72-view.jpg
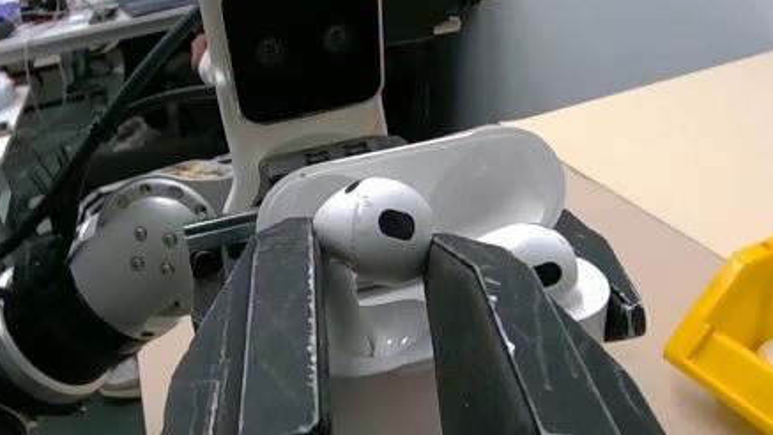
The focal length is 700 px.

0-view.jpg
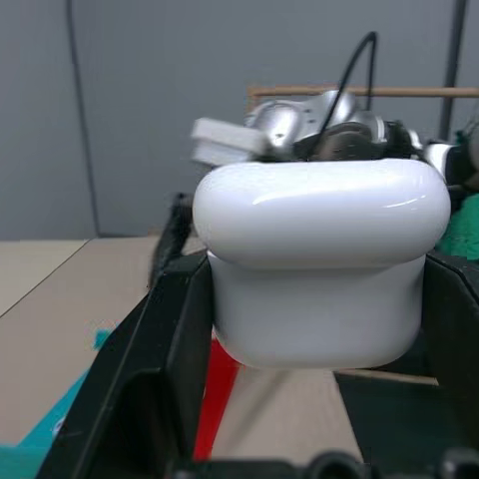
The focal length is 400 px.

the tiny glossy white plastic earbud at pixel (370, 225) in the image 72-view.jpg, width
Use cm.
1.6 centimeters
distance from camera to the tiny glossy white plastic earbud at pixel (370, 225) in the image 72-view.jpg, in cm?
9.6 centimeters
